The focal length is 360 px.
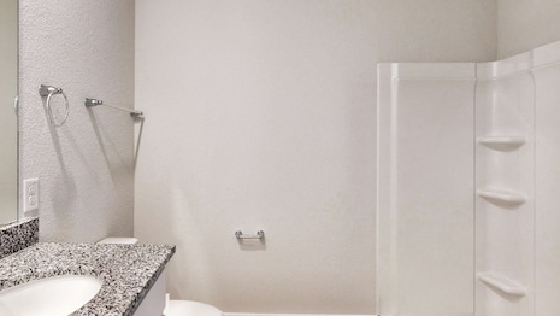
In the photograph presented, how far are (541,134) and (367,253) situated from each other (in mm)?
1172

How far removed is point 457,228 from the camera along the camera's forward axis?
2.45 meters

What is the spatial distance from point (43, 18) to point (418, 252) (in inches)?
93.9

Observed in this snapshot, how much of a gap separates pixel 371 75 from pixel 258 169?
948 mm

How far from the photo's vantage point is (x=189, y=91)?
7.58 feet

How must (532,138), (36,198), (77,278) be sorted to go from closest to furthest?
1. (77,278)
2. (36,198)
3. (532,138)

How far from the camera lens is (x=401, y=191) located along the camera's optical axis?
241 cm

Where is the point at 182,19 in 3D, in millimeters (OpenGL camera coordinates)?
(-638, 898, -2280)

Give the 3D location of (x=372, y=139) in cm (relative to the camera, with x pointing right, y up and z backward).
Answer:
(59, 12, -242)

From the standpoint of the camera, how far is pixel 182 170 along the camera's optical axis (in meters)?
2.34

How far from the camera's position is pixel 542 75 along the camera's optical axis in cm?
205

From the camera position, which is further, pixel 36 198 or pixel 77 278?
pixel 36 198

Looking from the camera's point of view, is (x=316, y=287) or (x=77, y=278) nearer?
(x=77, y=278)

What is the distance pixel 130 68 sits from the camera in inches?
87.0

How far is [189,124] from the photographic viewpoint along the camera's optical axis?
2321 mm

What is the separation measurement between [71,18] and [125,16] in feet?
2.26

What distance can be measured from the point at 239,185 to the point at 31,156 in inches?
51.6

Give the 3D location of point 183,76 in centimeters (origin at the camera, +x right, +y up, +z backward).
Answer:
(-63, 53, -230)

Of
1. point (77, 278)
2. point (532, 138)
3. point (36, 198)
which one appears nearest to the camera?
point (77, 278)

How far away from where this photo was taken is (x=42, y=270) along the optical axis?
982mm

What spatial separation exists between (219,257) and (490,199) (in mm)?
1734

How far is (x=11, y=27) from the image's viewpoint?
110cm

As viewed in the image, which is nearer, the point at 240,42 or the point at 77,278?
the point at 77,278
